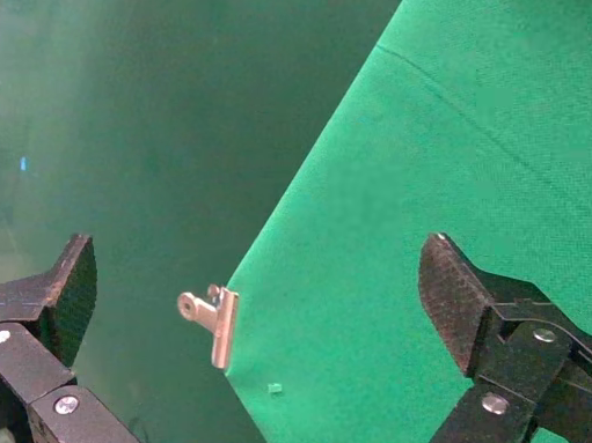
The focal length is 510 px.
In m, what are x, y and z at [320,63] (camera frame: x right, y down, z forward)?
(0.015, -0.106, 0.341)

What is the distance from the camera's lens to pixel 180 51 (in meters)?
0.455

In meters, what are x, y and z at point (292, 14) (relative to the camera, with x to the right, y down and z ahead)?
(-0.003, -0.144, 0.352)

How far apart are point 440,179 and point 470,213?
0.024 metres

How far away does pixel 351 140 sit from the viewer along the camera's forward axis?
0.323 m

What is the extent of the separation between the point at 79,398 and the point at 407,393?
0.277m

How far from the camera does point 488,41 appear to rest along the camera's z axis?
261 millimetres

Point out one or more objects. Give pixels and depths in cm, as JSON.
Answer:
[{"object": "clip", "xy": [212, 318], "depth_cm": 45.0}]

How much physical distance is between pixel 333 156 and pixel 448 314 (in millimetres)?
204

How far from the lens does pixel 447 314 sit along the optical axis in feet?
0.470

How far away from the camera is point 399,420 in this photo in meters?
0.335

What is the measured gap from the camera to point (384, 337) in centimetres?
33.2

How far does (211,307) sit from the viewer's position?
45.1 cm

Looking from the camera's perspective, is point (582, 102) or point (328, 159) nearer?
point (582, 102)

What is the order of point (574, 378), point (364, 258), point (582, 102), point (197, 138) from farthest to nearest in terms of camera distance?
point (197, 138)
point (364, 258)
point (582, 102)
point (574, 378)

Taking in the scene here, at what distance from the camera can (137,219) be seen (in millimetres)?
561

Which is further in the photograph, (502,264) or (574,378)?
(502,264)
